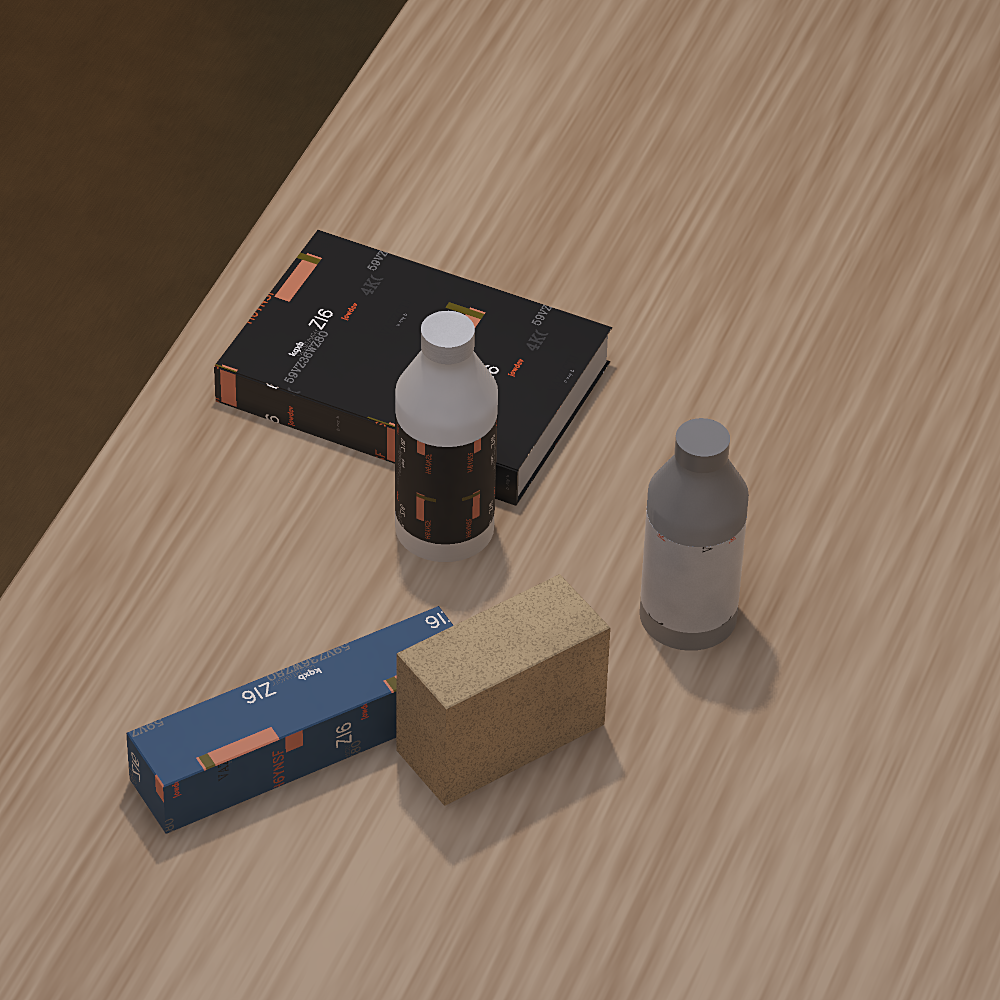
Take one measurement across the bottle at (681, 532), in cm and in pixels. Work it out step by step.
Real size ≈ 5.5 cm
Opposite edges: (645, 530), (744, 538)
Apparent size = √((744 - 645)² + (538 - 530)²) = 99 px
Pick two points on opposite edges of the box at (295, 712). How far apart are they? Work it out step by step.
Real size ≈ 5.8 cm
Opposite edges: (278, 671), (319, 769)
Apparent size = √((319 - 278)² + (769 - 671)²) = 106 px
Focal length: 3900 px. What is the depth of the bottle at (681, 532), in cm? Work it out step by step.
Depth = focal length · real size / apparent size = 3900 · 5.5 / 99 = 216.7 cm
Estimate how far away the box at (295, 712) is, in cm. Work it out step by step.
Depth = focal length · real size / apparent size = 3900 · 5.8 / 106 = 213.4 cm
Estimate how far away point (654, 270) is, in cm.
245.2
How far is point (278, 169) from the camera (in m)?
3.683
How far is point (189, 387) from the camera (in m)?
2.369
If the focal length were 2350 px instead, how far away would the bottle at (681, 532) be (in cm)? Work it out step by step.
Depth = focal length · real size / apparent size = 2350 · 5.5 / 99 = 130.6 cm
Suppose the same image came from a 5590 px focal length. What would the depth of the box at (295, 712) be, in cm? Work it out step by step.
Depth = focal length · real size / apparent size = 5590 · 5.8 / 106 = 305.9 cm
